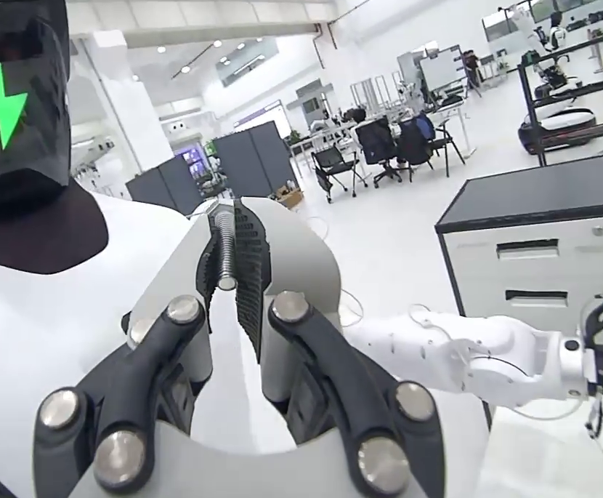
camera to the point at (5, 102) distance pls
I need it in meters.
Around 0.243 m.
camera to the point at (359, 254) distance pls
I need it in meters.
Around 2.930 m.
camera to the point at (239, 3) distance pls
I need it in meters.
Around 5.285 m.
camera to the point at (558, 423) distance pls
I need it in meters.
Around 0.604 m.
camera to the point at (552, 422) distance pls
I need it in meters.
Around 0.608 m.
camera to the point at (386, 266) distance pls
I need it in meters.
Around 2.612 m.
